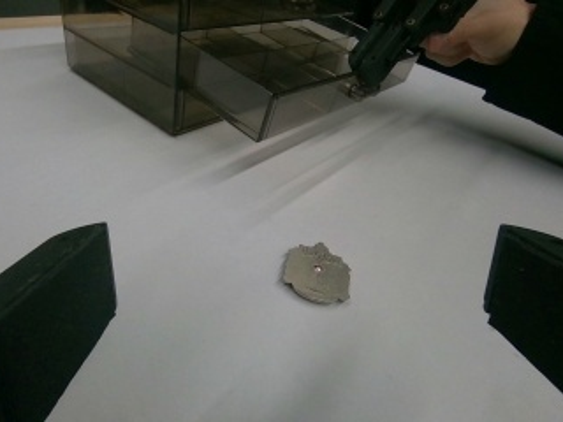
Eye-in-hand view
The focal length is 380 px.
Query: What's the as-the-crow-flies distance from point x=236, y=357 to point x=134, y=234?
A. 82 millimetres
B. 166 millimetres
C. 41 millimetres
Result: A
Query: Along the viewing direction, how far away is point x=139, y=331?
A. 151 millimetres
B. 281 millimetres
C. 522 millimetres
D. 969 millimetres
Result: A
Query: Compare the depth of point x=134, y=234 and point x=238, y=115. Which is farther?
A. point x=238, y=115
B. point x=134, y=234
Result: A
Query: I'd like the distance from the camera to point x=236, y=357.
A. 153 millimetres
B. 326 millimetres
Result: A
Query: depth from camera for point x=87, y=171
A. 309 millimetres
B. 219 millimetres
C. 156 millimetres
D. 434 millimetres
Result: B
